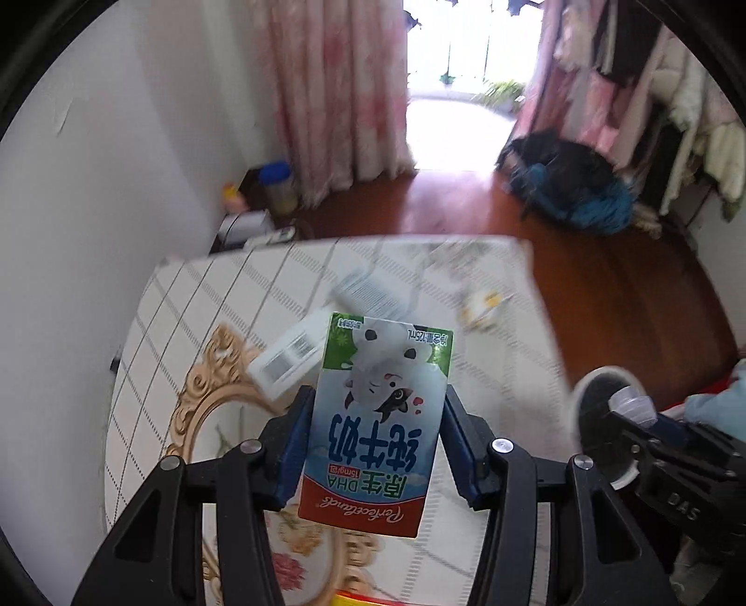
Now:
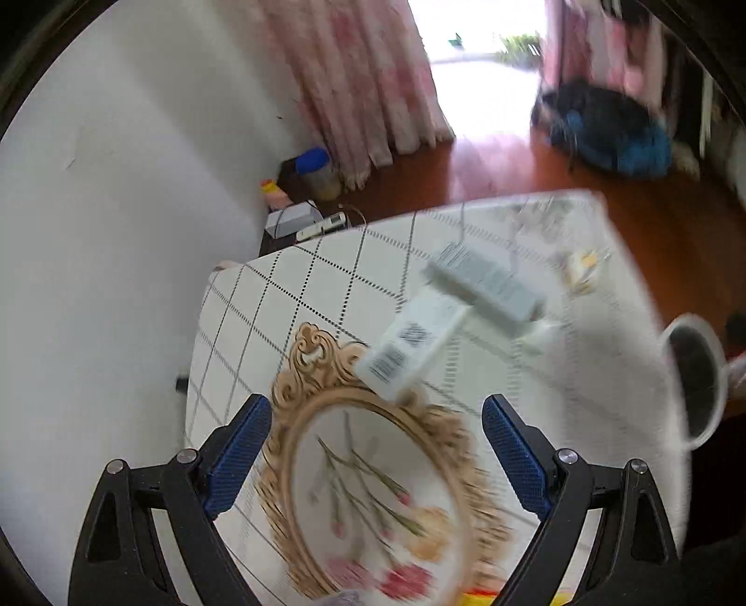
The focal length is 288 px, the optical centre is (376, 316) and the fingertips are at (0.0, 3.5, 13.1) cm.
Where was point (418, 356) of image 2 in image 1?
[303, 366]
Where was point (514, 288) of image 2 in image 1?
[399, 318]
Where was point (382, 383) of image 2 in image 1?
[270, 385]
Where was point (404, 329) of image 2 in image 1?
[295, 341]
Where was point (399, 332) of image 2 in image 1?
[290, 342]
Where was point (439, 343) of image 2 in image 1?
[322, 357]
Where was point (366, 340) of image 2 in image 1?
[267, 345]
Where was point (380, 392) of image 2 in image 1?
[268, 392]
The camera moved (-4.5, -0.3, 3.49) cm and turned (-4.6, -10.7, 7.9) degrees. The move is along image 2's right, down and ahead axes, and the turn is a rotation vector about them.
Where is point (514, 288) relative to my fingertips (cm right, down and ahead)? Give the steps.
Match in image 1: (399, 318)
Lens distortion: too large to triangulate
Depth: about 21.9 cm
Right of the camera: about 11.5 cm
Down from the camera: about -2.3 cm
From the fingertips = (right, down, depth) - fingertips = (11.5, -2.3, 21.9) - (0.0, 3.5, 13.1) = (11.5, -5.8, 8.8) cm
If I closed now, would that point be between the fingertips? no
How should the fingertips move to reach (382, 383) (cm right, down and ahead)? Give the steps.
Match in image 1: (270, 385)
Lens distortion: too large to triangulate
Depth: about 21.8 cm
Right of the camera = (x - centre x) * depth / focal length = (382 - 376) * 21.8 / 288 = 0.5 cm
Down from the camera = (y - centre y) * depth / focal length = (383 - 316) * 21.8 / 288 = 5.1 cm
From the fingertips = (right, down, depth) - fingertips = (0.5, 5.1, 21.8) - (0.0, 3.5, 13.1) = (0.5, 1.6, 8.7) cm
If I closed now, would that point be between the fingertips? no
